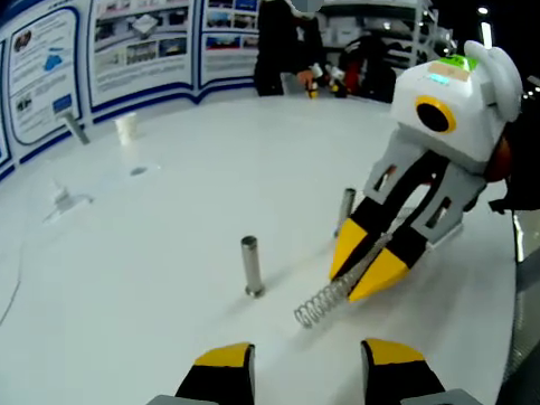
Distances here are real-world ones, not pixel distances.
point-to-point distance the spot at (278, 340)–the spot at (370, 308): 8.2 cm
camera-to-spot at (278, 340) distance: 15.3 cm
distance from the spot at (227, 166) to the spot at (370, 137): 41.5 cm
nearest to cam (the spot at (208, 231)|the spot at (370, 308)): the spot at (370, 308)
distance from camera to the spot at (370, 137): 60.0 cm
